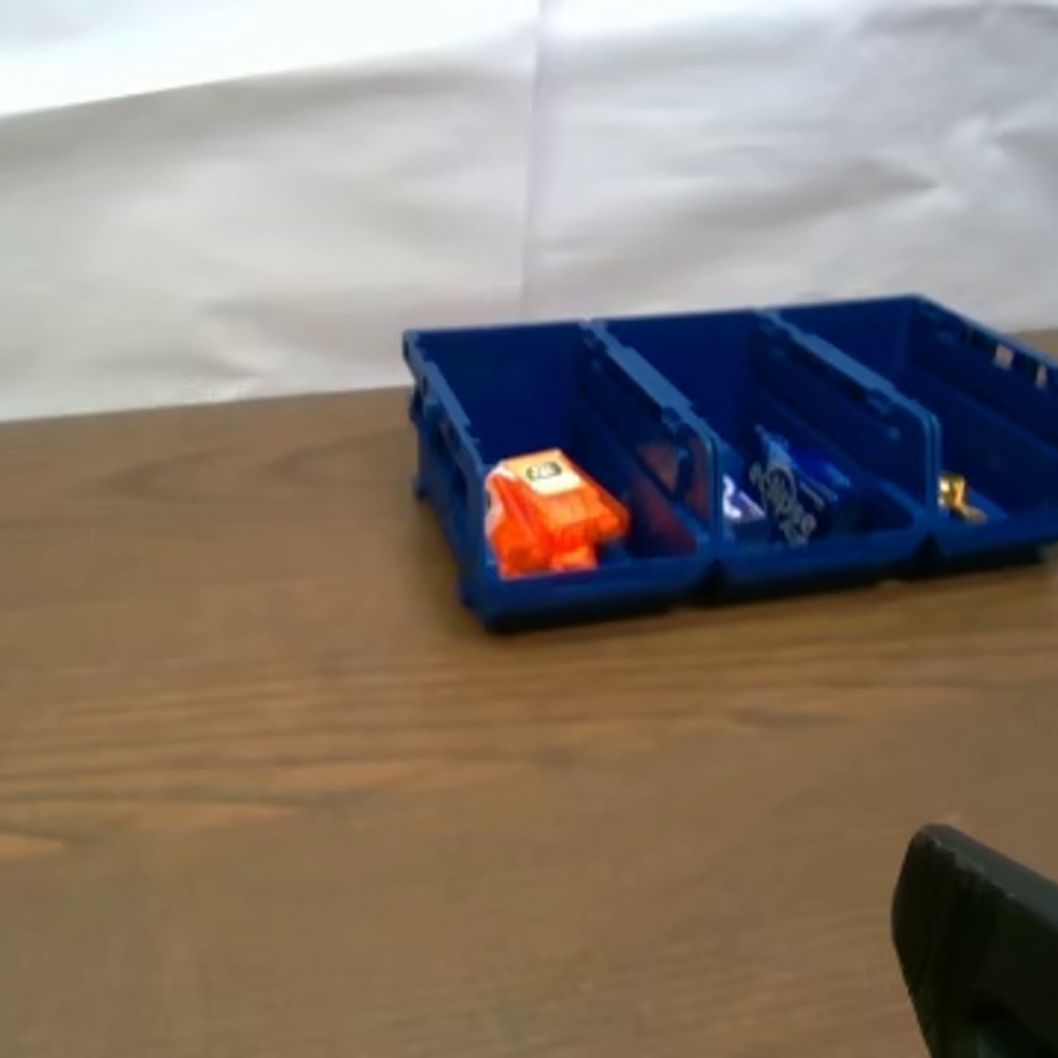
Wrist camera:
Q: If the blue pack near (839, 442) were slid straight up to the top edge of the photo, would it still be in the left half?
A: no
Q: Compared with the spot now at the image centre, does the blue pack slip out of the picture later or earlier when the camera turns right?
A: later
